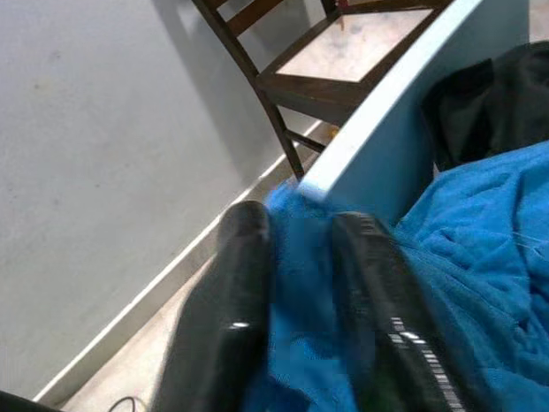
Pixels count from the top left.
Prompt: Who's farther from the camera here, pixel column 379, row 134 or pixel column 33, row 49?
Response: Pixel column 33, row 49 is the farther one.

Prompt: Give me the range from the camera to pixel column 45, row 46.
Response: Around 769 mm.

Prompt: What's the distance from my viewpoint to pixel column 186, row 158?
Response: It's 1036 mm away.

